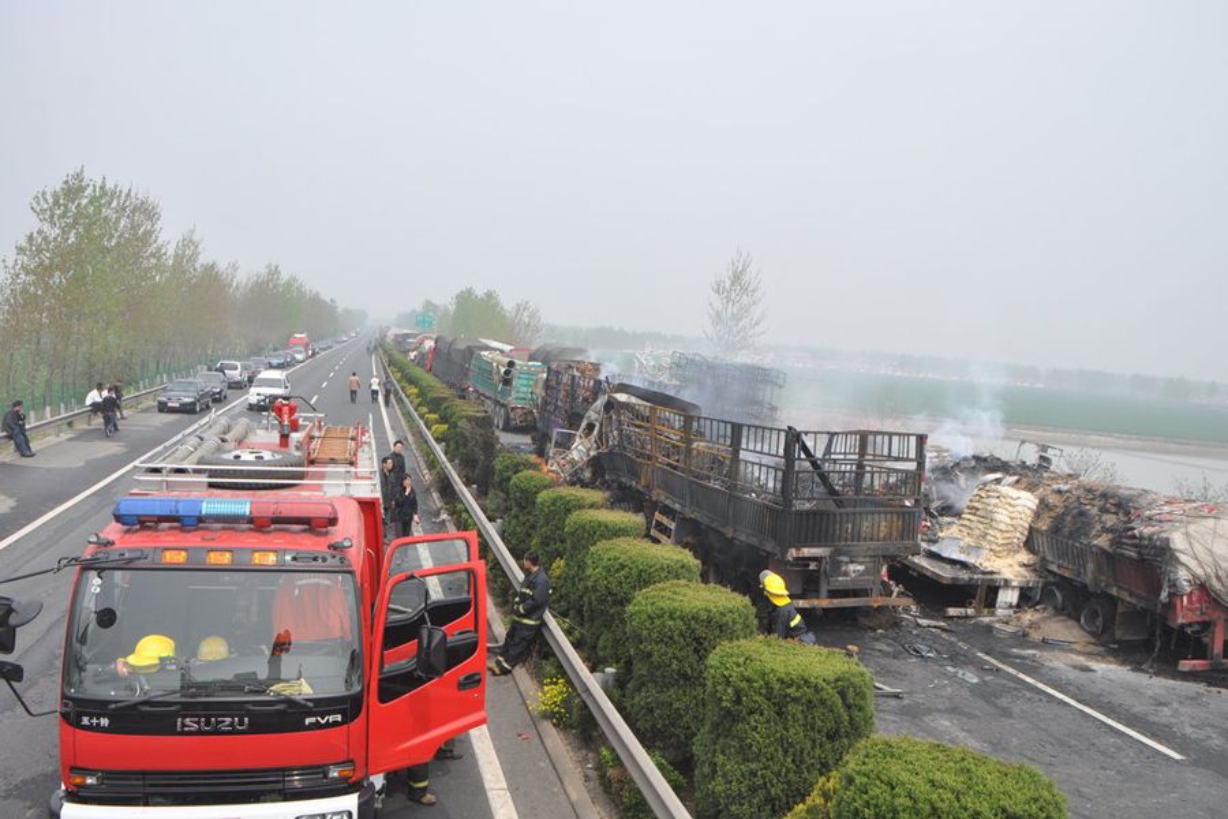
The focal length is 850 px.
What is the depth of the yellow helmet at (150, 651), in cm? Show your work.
Edge pixels: (128, 669), (172, 639)
Real span ≈ 29.5 cm
Apparent span = √((172 − 128)² + (669 − 639)²) = 53 px
Depth = focal length × real span ÷ apparent span = 850 × 29.5 ÷ 53 = 473.1 cm
